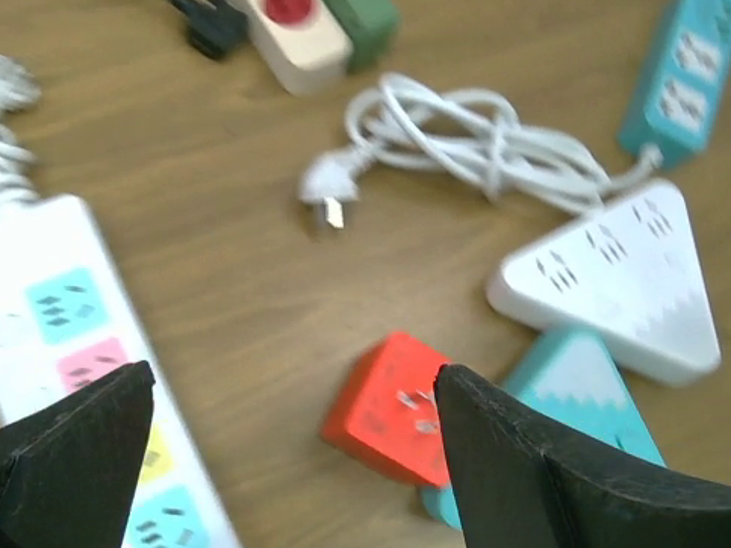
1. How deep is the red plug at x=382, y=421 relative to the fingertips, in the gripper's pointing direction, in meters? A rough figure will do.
approx. 0.06 meters
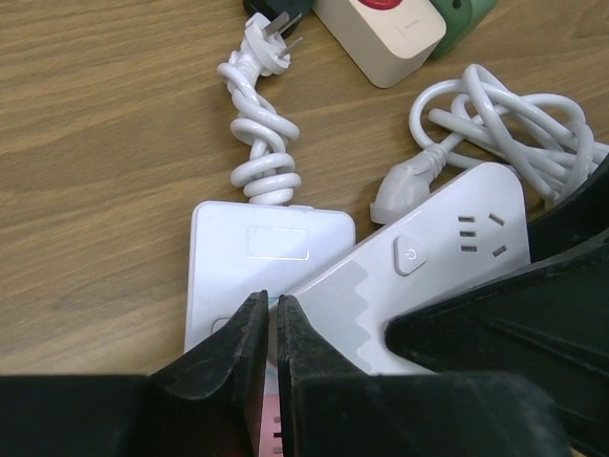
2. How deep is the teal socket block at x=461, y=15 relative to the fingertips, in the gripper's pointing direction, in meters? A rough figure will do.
approx. 0.17 meters
